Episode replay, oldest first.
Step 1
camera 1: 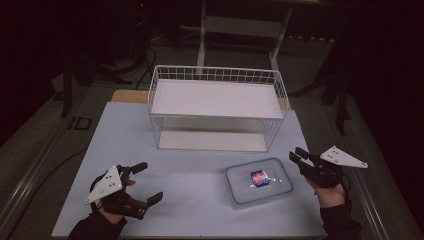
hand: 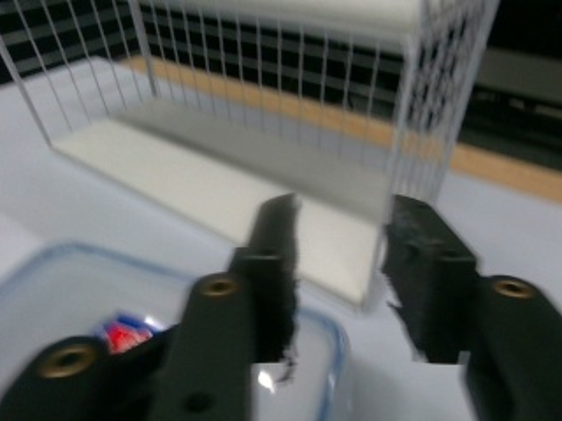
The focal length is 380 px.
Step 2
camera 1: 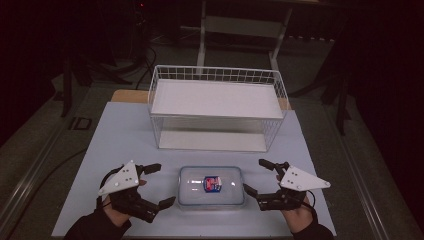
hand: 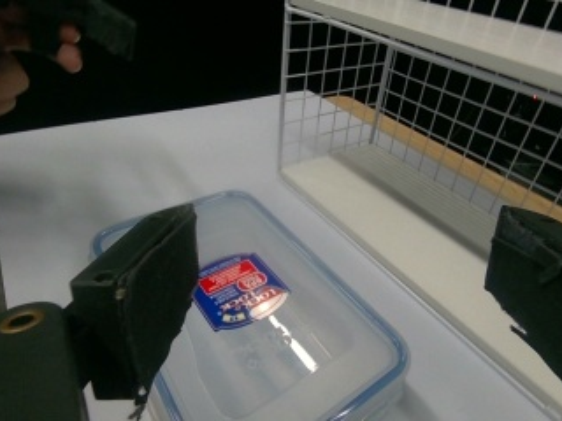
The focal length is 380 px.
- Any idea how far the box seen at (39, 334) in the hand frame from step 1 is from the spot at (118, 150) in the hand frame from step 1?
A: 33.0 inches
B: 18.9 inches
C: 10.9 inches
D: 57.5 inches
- C: 10.9 inches
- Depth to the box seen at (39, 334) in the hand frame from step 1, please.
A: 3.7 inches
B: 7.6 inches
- B: 7.6 inches
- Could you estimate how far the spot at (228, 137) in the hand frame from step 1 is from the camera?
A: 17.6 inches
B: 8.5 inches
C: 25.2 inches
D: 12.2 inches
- A: 17.6 inches
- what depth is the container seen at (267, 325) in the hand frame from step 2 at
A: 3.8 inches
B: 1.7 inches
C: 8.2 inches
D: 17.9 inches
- C: 8.2 inches
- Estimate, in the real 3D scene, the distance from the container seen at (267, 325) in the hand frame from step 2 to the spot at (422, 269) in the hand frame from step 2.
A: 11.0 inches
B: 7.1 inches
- B: 7.1 inches
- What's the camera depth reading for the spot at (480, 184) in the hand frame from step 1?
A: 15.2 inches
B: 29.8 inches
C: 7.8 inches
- A: 15.2 inches
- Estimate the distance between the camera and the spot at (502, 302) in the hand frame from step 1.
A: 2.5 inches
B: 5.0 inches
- A: 2.5 inches
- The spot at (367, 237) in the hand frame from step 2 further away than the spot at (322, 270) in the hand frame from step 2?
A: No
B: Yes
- B: Yes
